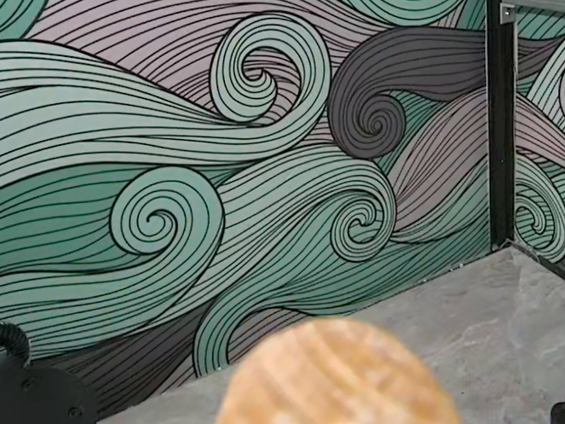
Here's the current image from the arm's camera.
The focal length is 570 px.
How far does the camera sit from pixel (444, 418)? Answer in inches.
About 3.3 in from the camera.
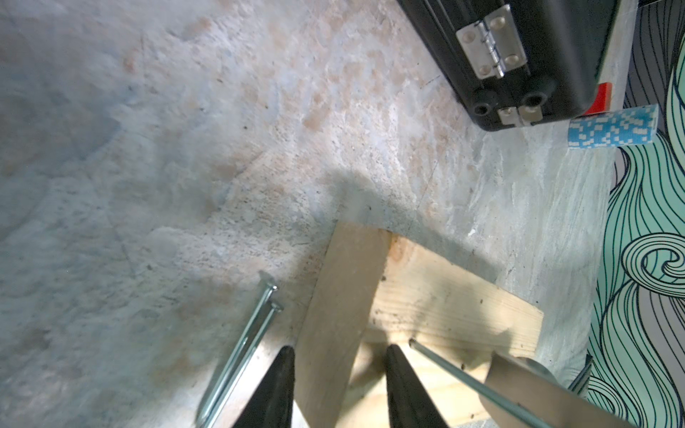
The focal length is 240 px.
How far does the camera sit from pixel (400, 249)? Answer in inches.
About 3.6 in from the camera.
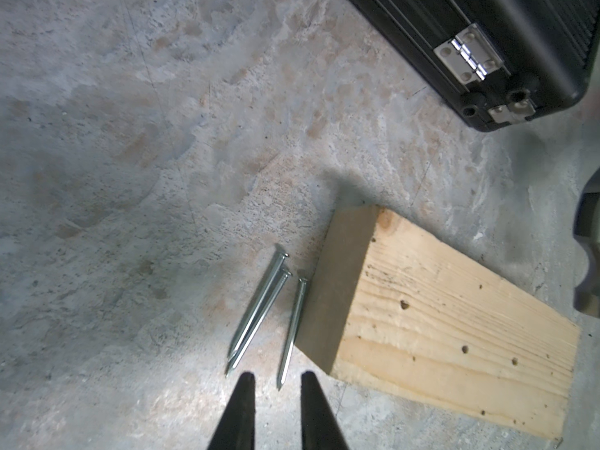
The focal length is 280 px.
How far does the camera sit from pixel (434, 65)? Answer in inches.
About 7.5 in from the camera.
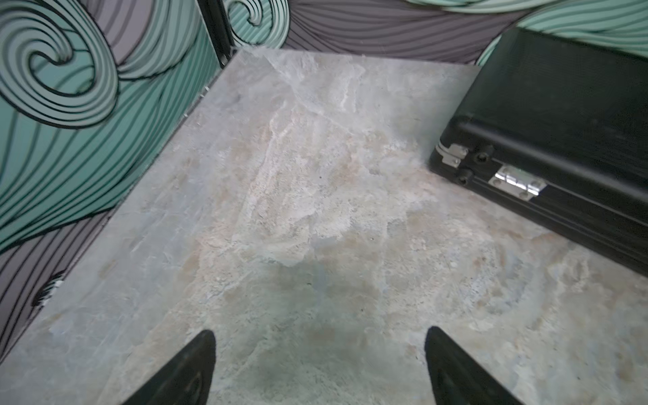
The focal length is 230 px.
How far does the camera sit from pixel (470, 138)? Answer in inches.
About 7.7 in from the camera.
